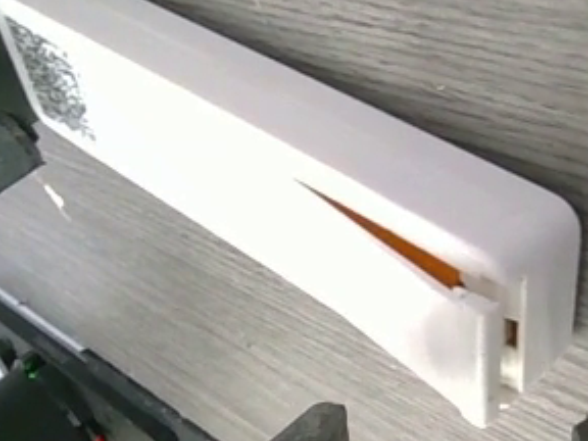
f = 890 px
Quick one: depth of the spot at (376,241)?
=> 14.4 cm.
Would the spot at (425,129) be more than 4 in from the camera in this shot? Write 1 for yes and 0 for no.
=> 1
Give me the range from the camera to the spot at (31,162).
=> 21.2 cm.
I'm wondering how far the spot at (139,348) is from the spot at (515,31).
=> 27.0 cm.
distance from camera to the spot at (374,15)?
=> 15.1 cm.
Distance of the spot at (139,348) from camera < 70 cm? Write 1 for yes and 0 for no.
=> 1
